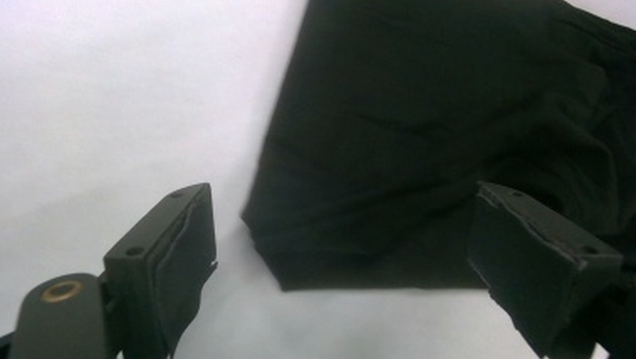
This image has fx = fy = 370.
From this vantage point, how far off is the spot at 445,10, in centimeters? 21.8 cm.
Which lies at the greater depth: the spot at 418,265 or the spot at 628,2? The spot at 628,2.
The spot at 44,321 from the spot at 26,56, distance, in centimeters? 12.6 cm.
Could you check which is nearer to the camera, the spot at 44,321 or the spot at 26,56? The spot at 44,321.
